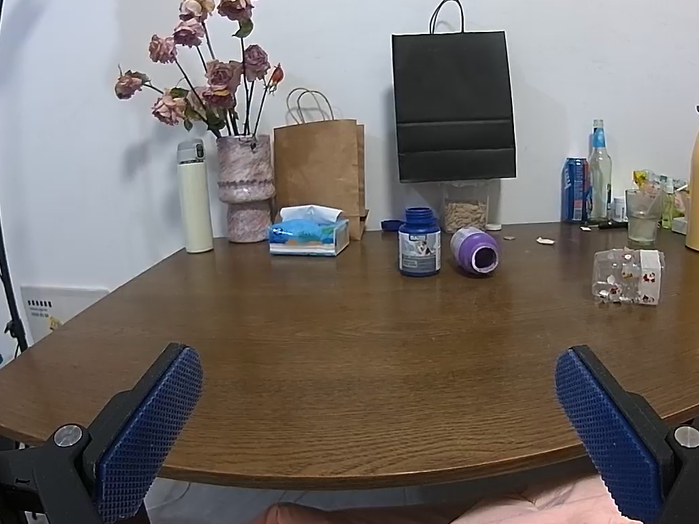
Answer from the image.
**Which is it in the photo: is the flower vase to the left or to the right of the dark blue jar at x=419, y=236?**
left

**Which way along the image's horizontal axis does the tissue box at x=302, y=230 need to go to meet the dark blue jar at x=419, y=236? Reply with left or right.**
right

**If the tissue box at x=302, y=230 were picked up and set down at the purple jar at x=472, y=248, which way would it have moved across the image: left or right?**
right

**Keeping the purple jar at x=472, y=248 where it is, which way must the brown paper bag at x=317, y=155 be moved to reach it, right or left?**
right

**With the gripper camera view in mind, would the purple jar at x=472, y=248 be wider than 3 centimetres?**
Yes.

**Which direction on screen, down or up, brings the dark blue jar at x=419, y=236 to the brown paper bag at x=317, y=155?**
up

